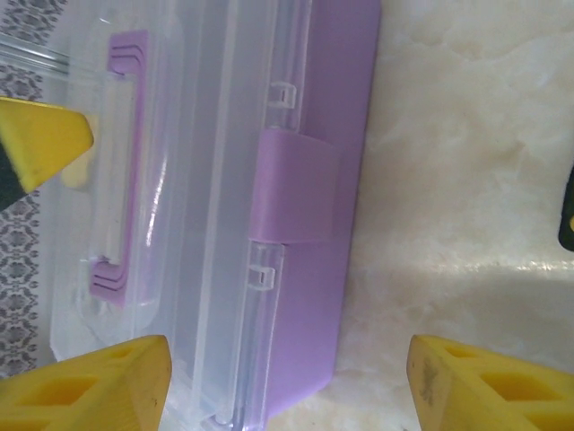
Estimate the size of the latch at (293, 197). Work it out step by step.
Real size ≈ 4.8 cm
Endpoints: (288, 243), (301, 135)
Size in the image = √((301 − 288)² + (243 − 135)²) = 109 px
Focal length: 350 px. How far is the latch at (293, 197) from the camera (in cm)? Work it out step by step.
Depth = focal length × real size ÷ size in the image = 350 × 4.8 ÷ 109 = 15.4 cm
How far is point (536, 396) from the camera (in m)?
0.067
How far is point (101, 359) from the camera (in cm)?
7.6
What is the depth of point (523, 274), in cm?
15.4
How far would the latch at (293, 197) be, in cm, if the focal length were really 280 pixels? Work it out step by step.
Depth = focal length × real size ÷ size in the image = 280 × 4.8 ÷ 109 = 12.3 cm
